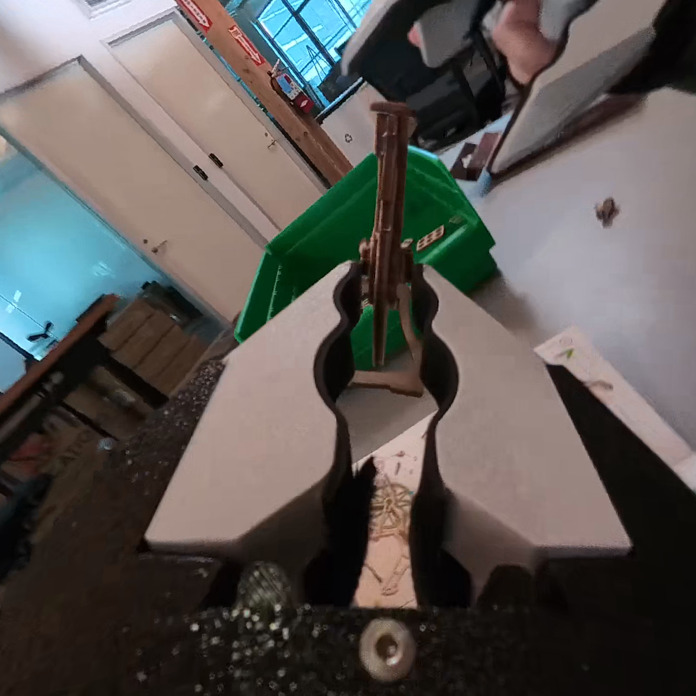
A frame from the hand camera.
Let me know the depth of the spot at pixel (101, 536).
6.9 centimetres.
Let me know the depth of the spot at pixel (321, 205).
61.1 centimetres.
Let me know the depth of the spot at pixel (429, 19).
17.5 centimetres.
